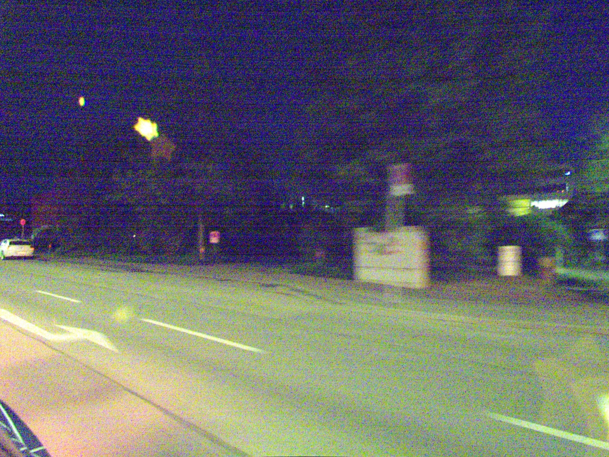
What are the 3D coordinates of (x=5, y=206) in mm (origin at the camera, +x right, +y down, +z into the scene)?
(-59937, -4250, 76549)

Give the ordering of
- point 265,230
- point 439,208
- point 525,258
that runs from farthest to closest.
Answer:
1. point 265,230
2. point 525,258
3. point 439,208

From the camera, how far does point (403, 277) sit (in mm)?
11016

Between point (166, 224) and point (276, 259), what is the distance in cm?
692

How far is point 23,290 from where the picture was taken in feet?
35.9

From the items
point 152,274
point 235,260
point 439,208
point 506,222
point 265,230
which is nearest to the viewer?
point 439,208

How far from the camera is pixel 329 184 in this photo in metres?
15.1

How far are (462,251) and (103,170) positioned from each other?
2245cm

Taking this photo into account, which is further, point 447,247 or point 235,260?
point 235,260

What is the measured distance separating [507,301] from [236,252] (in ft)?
70.3

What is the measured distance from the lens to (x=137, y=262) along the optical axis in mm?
21672

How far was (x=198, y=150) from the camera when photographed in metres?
21.1

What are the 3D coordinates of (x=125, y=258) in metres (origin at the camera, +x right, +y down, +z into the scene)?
(-10.78, 1.76, 22.98)

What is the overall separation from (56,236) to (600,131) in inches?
1817

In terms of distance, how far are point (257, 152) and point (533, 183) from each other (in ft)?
46.7

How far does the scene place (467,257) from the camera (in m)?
11.5

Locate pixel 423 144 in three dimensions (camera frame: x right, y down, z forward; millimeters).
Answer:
(3010, -2078, 9606)

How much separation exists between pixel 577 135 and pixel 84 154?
1140 inches

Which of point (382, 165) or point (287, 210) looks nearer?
point (382, 165)

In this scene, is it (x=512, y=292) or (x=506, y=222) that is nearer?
(x=512, y=292)

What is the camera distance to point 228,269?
16882 millimetres

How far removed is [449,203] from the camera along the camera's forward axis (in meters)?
10.3

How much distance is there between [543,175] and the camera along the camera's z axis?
9198 mm
